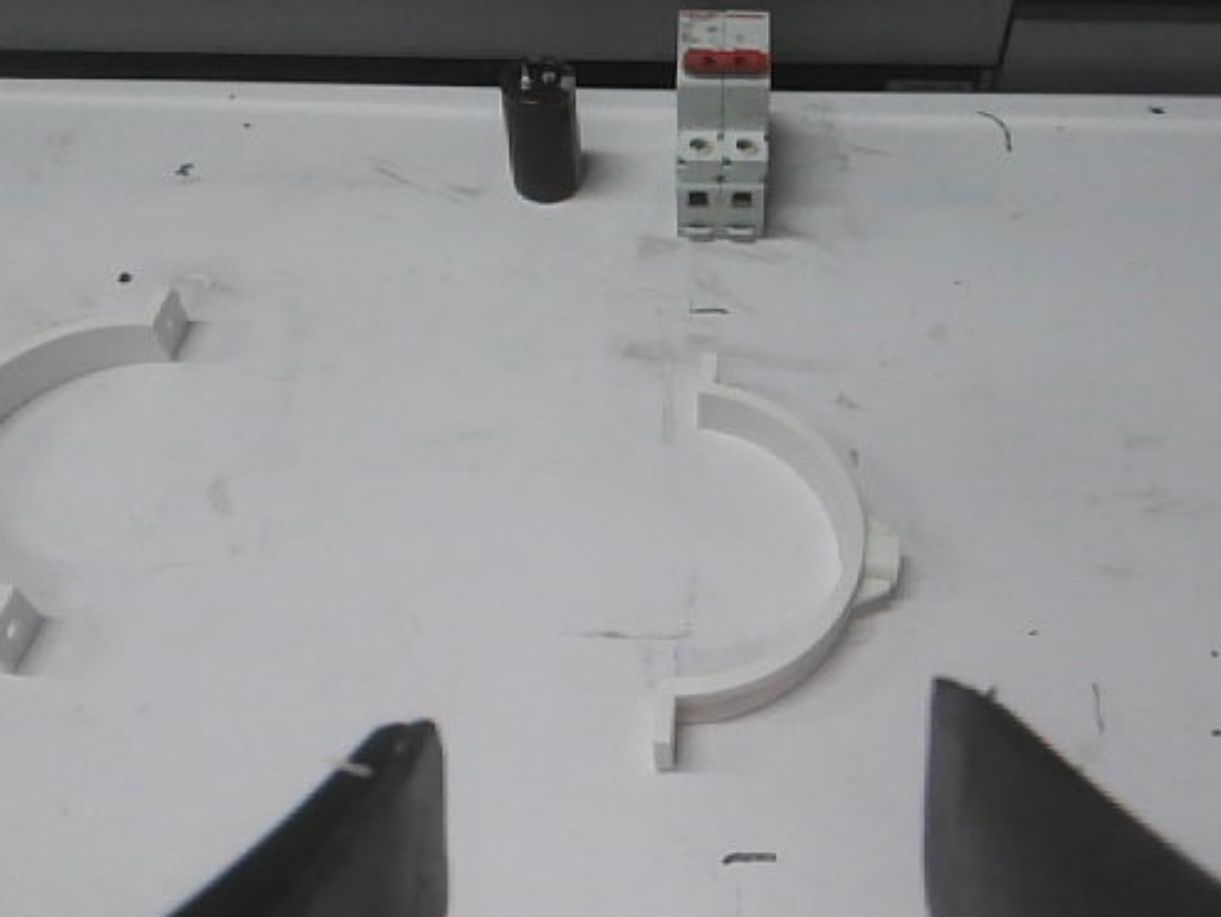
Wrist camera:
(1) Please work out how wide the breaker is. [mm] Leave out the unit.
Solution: 35
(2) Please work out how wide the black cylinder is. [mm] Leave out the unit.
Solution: 28
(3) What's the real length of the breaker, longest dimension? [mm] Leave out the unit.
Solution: 84
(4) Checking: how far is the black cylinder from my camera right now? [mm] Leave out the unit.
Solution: 476
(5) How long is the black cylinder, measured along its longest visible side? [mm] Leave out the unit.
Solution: 57
